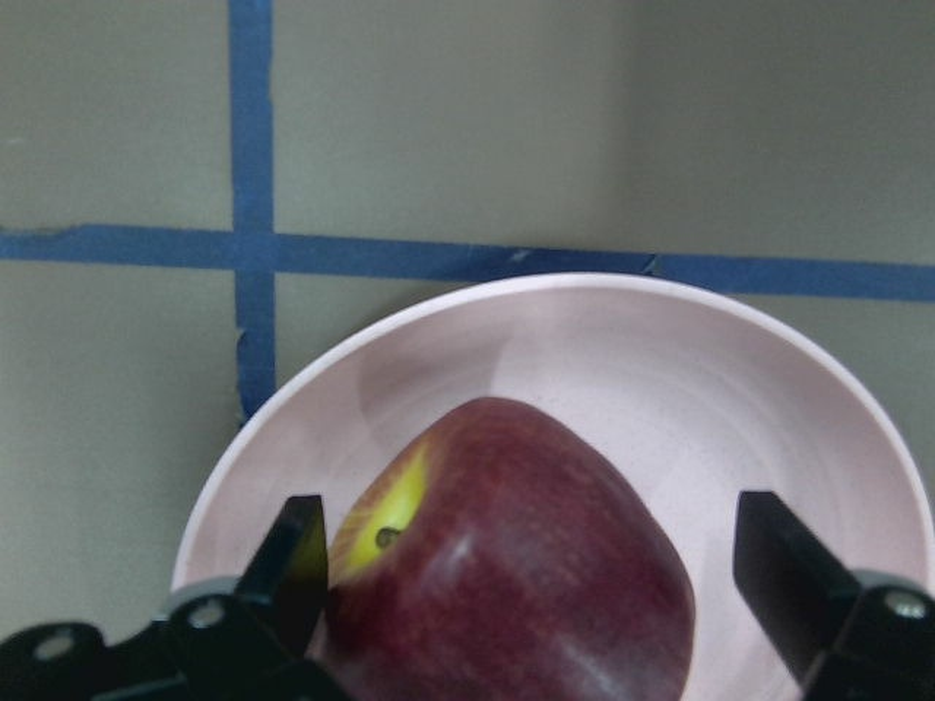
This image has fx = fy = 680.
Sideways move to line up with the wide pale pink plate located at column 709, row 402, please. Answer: 0.049 meters to the right
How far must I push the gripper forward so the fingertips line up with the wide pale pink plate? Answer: 0.028 meters
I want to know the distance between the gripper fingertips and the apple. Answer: 0.040 meters
